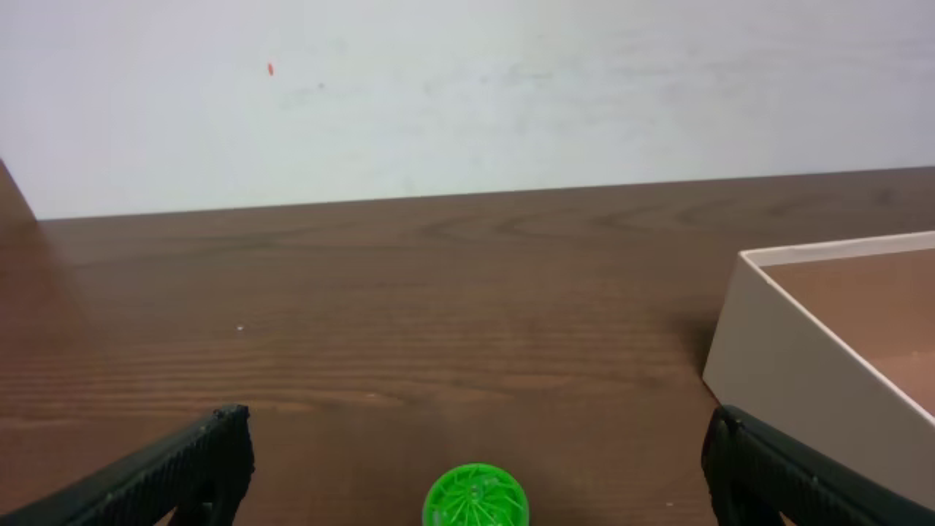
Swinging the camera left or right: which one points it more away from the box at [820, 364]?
Left.
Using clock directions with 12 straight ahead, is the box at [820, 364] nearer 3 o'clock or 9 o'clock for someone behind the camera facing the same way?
3 o'clock.
